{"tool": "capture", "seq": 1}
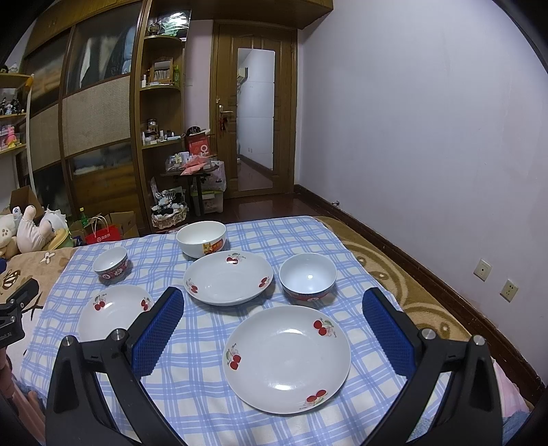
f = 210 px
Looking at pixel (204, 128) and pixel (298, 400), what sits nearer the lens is pixel (298, 400).
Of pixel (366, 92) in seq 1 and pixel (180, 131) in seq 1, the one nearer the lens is pixel (366, 92) in seq 1.
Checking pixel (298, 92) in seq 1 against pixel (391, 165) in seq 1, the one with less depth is pixel (391, 165) in seq 1.
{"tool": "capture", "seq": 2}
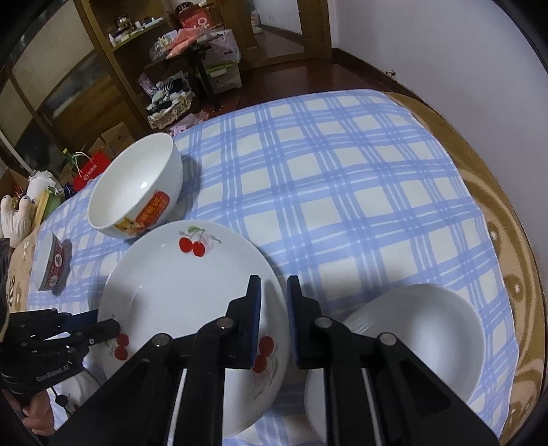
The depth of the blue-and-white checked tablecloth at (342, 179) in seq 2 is nineteen centimetres.
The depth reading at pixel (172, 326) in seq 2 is sixteen centimetres.
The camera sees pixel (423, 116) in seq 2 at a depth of twenty-four centimetres.
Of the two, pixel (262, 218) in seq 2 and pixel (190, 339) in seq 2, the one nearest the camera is pixel (190, 339) in seq 2.
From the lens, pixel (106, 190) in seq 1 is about one hundred twenty-six centimetres away.
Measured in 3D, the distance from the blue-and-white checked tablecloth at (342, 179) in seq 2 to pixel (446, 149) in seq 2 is seventeen centimetres.
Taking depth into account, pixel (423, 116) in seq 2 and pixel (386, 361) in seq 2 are thirty-six centimetres apart.
